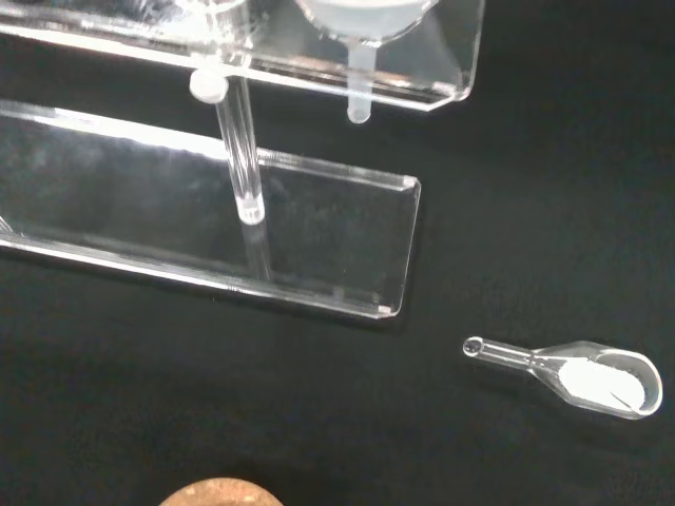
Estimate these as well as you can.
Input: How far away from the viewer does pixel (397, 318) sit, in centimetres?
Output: 37.0 cm
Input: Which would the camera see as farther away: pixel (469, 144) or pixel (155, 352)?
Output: pixel (469, 144)
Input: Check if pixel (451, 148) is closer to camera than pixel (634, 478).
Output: no
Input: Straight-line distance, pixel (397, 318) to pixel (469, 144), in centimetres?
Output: 13.4 cm
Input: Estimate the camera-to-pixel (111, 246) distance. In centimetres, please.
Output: 38.3 cm
